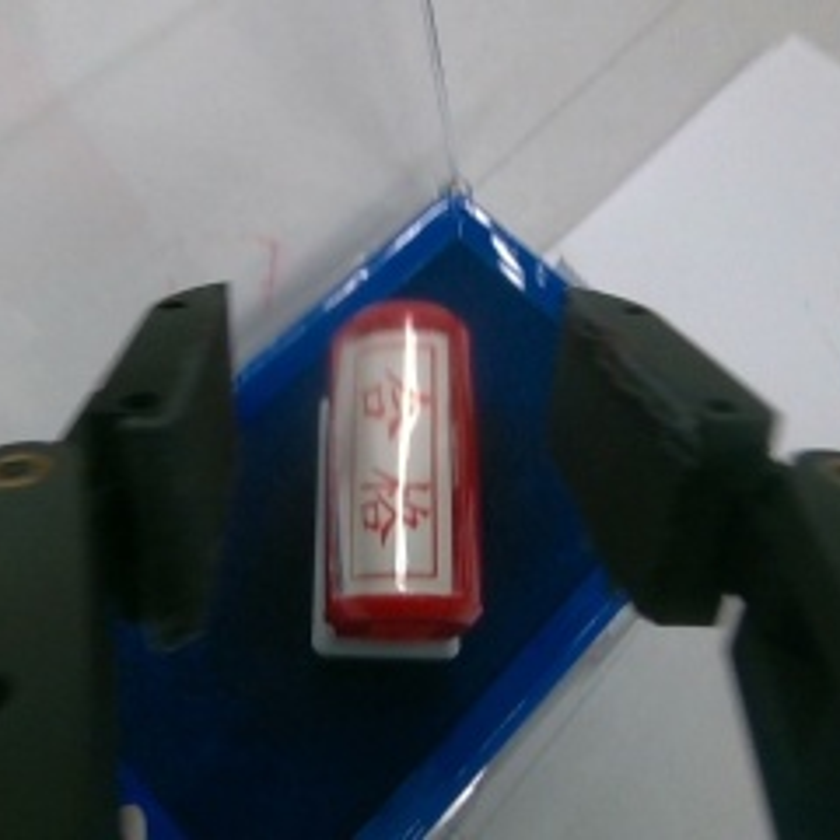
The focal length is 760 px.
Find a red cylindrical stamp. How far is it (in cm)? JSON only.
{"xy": [400, 425], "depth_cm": 10.6}
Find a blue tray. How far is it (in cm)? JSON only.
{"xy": [285, 743], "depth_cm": 12.8}
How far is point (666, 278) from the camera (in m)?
0.176
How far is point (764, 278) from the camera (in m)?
0.176
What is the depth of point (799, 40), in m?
0.203
